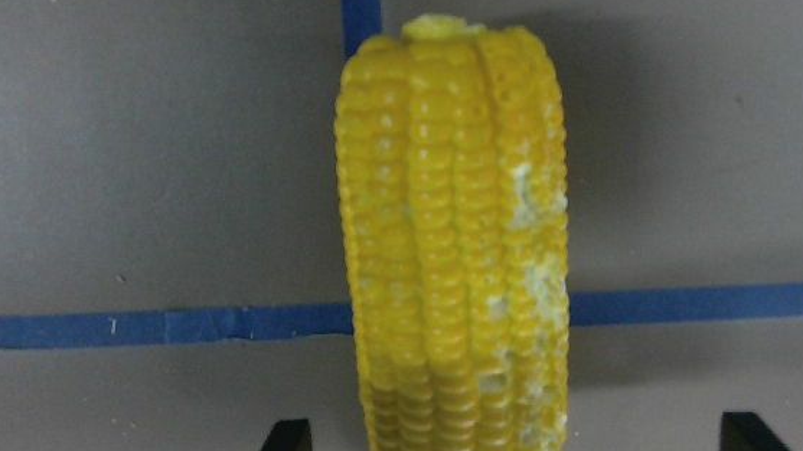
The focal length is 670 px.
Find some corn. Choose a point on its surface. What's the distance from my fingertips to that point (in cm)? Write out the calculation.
Where the fingertips would meet: at (511, 431), depth ≈ 16.0 cm
Corn: at (450, 124), depth ≈ 12.8 cm
Ahead = object depth − fingertip depth = 12.8 − 16.0 = -3.2 cm
Right of the fingertips ≈ -1.4 cm
Down from the fingertips ≈ -7.0 cm
Total distance = √(ahead² + right² + down²) = √((-3.2)² + (-1.4)² + (-7.0)²) = 7.8 cm
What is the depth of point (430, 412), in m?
0.140
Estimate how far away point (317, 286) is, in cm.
18.3
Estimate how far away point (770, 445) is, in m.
0.127
